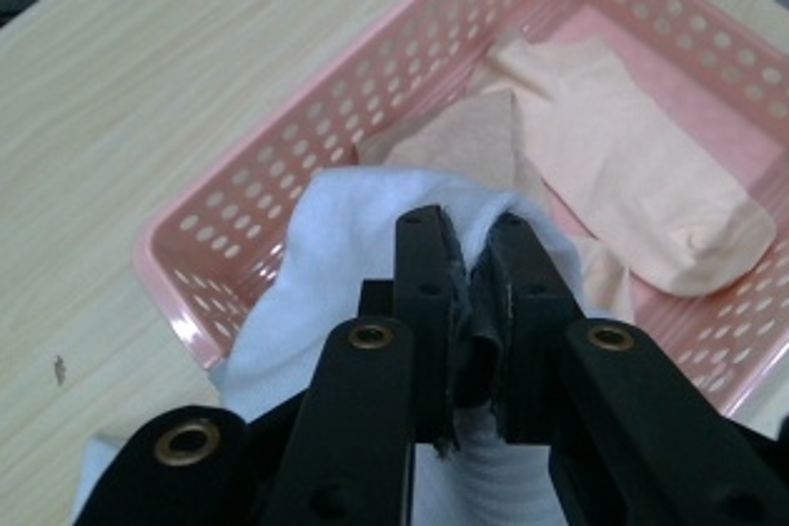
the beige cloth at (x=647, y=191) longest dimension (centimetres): 17.4
